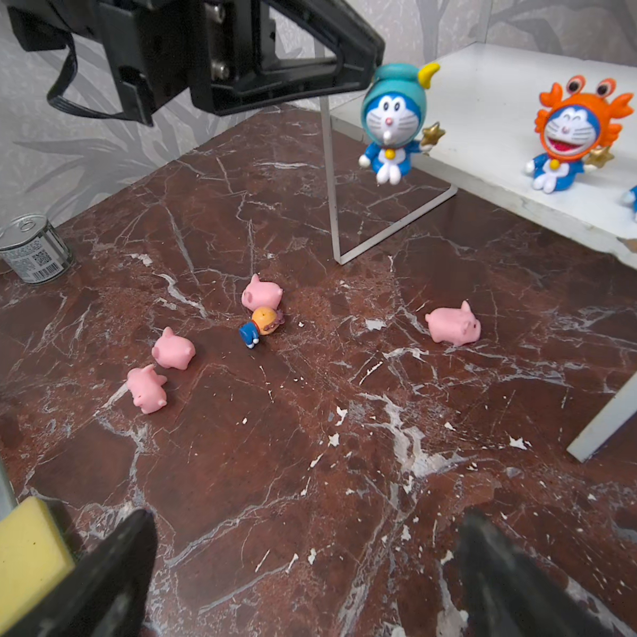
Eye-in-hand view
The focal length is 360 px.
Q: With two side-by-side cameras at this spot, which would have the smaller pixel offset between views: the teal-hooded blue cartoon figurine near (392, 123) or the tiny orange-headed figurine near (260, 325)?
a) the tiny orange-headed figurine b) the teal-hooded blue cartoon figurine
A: a)
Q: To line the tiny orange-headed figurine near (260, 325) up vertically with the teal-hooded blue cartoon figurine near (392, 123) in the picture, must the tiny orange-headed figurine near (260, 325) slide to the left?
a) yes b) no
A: b)
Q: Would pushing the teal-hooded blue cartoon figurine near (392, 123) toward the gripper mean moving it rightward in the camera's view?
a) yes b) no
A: b)
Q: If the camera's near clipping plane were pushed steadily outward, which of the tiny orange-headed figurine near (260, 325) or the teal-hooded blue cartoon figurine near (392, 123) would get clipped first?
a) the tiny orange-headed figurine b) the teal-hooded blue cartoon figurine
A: b)
